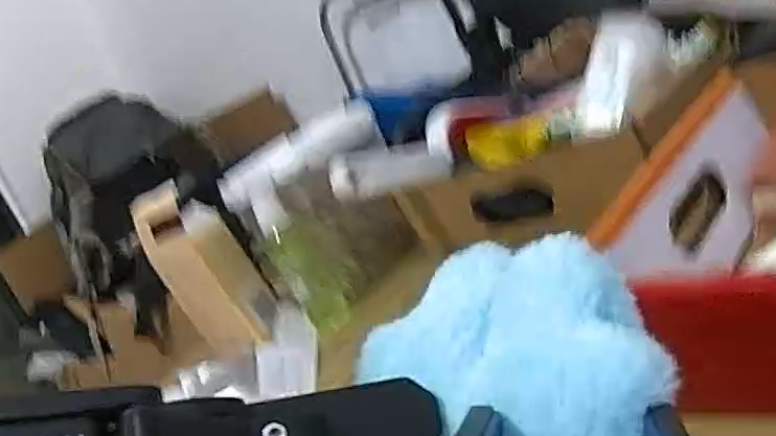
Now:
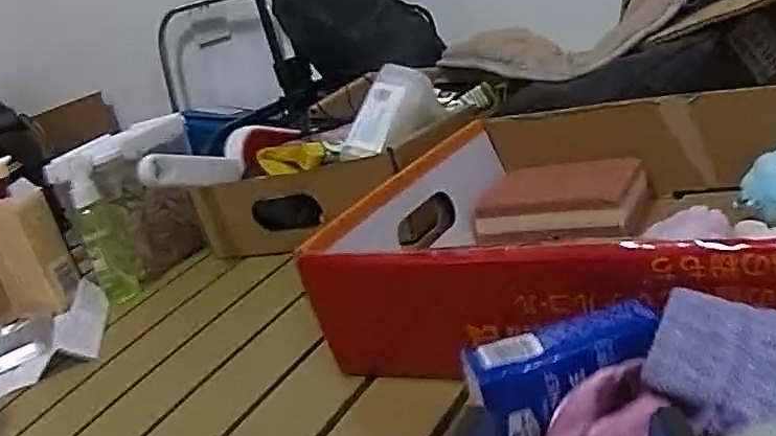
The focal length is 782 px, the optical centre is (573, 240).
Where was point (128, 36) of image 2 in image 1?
[284, 20]
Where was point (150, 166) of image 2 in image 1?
[343, 174]
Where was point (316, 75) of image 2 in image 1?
[505, 38]
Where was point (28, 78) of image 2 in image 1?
[187, 76]
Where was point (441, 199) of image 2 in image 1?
[709, 179]
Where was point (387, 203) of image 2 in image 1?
[653, 197]
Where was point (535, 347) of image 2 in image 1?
out of view
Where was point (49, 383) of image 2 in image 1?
out of view
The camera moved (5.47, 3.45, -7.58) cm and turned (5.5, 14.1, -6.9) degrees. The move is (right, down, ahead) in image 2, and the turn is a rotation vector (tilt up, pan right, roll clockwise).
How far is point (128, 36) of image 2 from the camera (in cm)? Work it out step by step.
In image 1: (284, 20)
Lens distortion: too large to triangulate
Depth ≈ 131.4 cm
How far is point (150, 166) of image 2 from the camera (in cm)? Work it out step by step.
In image 1: (343, 174)
Lens distortion: too large to triangulate
Depth ≈ 52.8 cm
